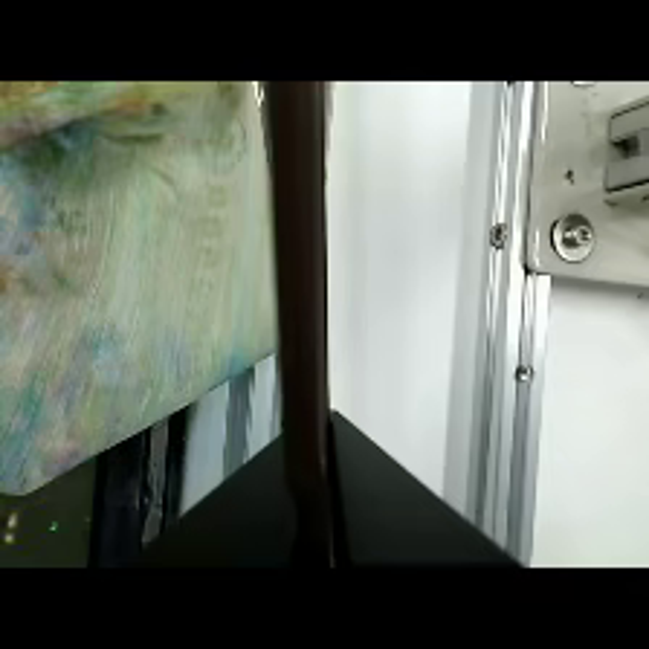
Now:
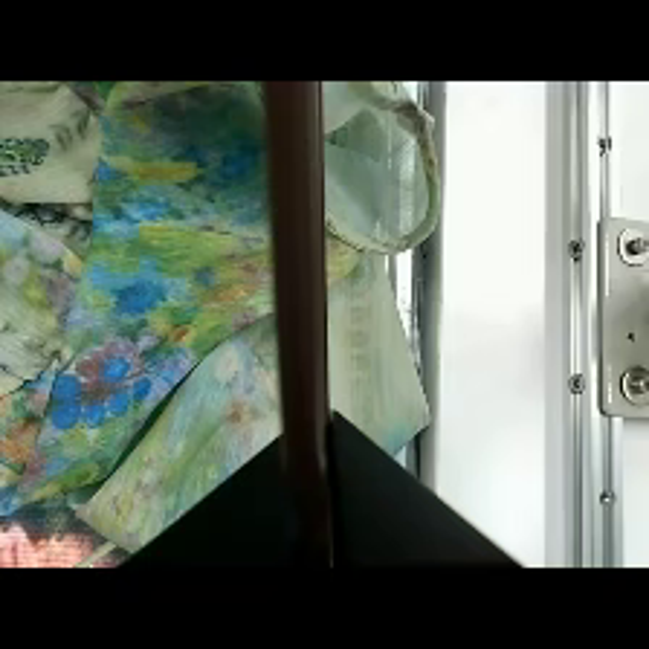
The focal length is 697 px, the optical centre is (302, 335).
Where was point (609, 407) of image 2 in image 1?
[535, 262]
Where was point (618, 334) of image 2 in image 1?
[553, 173]
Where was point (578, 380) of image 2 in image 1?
[500, 232]
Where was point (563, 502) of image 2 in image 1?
[470, 377]
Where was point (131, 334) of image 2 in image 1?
out of view
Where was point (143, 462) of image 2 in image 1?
out of view
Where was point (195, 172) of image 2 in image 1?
out of view
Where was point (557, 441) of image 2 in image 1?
[468, 303]
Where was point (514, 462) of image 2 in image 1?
[410, 324]
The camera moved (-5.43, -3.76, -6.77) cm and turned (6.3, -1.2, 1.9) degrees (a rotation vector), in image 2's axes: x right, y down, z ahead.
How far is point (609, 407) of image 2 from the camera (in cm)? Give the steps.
Same point in image 1: (535, 262)
Lens distortion: small
Without the rotation = (535, 262) rotated by (-6.3, 1.2, -1.9) degrees = (549, 331)
Parallax in y = 331 - 407 = -76 px
Pixels from centre = 331 - 335 = -4 px
Depth = (focal length * move down - pixels from centre * move ahead) / parallax = (697 * (-3.76) - (-4) * (-6.77)) / (-76) = (-2620.72 - 27.08) / (-76) = -2647.8 / (-76) = 34.8 cm
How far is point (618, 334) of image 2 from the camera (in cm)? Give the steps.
Same point in image 1: (553, 173)
Lens distortion: small
Without the rotation = (553, 173) rotated by (-6.3, 1.2, -1.9) degrees = (560, 243)
Parallax in y = 243 - 334 = -91 px
Pixels from centre = 243 - 335 = -92 px
Depth = (focal length * move down - pixels from centre * move ahead) / parallax = (697 * (-3.76) - (-92) * (-6.77)) / (-91) = (-2620.72 - 622.84) / (-91) = -3243.56 / (-91) = 35.6 cm
